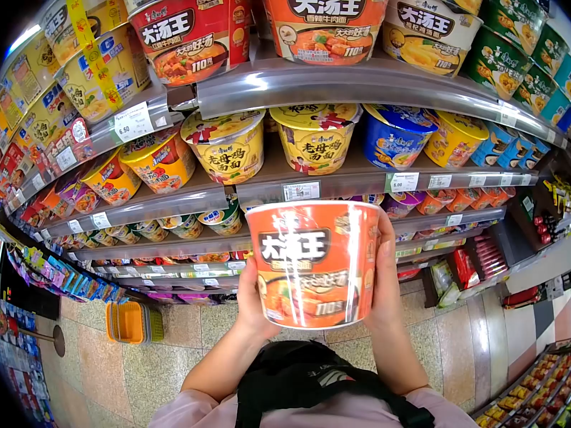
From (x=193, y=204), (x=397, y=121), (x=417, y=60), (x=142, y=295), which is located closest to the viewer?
(x=417, y=60)

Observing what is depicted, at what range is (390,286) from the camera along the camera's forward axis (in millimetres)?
194

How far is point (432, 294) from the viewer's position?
3.979 ft

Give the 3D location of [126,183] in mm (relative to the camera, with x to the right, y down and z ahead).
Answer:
(-318, -62, 352)

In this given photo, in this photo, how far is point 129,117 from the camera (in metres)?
0.194

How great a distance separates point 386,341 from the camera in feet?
0.693

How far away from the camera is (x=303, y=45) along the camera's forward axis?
0.552ft

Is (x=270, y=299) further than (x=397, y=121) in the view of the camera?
No

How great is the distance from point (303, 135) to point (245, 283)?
199mm

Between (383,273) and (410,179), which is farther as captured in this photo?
(410,179)

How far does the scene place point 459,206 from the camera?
0.484 meters

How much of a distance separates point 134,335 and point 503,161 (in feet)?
7.082

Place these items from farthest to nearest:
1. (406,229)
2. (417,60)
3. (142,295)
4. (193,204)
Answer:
1. (142,295)
2. (406,229)
3. (193,204)
4. (417,60)

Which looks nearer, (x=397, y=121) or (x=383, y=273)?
(x=383, y=273)

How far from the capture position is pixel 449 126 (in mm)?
278

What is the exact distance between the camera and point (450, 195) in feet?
1.470

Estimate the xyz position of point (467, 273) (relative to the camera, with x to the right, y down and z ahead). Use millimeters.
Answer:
(1017, 332, 882)

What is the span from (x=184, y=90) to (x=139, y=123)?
0.068 metres

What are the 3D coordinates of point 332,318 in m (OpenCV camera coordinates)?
(0.039, 0.089, 0.168)

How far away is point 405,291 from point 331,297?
5.039ft

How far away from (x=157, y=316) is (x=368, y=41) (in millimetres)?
1750

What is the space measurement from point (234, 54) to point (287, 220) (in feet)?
0.610

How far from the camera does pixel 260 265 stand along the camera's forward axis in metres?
0.204
